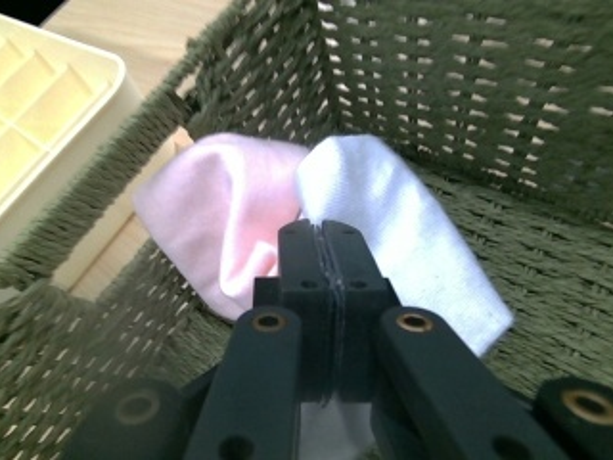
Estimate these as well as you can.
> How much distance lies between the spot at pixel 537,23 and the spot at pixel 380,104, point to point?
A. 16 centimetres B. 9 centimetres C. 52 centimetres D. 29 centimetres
B
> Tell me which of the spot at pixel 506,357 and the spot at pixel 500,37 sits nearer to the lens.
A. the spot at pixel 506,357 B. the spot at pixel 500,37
B
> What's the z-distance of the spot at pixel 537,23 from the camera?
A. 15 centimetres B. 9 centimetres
A
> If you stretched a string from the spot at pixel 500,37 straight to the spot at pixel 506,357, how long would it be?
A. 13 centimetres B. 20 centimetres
A
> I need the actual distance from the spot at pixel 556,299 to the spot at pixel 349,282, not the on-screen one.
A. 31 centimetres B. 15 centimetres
B
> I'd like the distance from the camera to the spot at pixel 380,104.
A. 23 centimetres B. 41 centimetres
A
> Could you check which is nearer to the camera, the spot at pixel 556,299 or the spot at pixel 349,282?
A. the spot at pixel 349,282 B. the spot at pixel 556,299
A
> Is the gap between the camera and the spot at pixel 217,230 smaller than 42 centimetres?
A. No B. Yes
B
